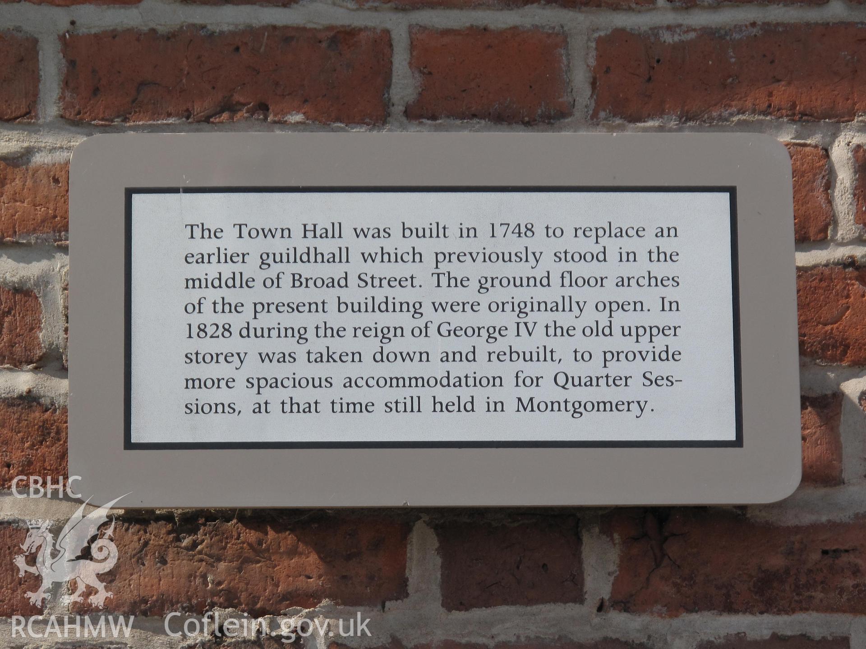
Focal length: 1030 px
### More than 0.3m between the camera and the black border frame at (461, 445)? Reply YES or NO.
YES

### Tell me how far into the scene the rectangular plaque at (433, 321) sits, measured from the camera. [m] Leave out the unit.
0.714

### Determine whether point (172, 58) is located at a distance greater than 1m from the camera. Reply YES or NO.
NO

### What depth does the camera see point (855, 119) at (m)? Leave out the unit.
0.768

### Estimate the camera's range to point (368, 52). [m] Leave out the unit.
0.764

